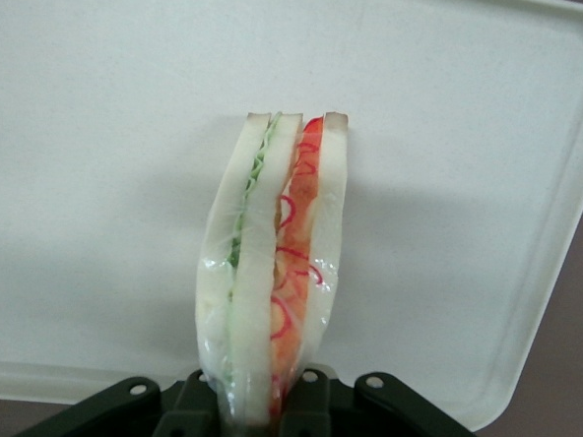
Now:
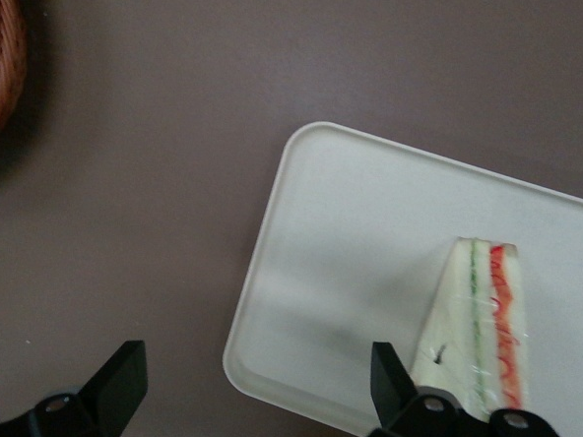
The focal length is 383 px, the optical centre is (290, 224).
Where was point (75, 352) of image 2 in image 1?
out of view
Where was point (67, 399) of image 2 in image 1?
on the gripper
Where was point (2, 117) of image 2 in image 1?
out of view
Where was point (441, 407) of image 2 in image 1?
on the gripper
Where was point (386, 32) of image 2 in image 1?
out of view
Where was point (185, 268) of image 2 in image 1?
out of view
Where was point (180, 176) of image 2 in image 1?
out of view
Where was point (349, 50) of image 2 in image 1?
out of view
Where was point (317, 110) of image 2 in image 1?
out of view
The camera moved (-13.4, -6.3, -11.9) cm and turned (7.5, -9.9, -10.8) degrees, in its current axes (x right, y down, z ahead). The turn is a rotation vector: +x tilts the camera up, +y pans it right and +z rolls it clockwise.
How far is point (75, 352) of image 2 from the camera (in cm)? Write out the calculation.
Match in image 1: out of view, so can't triangulate
Depth by eye ≈ 40.3 cm
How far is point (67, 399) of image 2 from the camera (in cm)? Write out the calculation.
Match in image 1: it moves with the camera, so can't triangulate
Depth by eye ≈ 10.8 cm
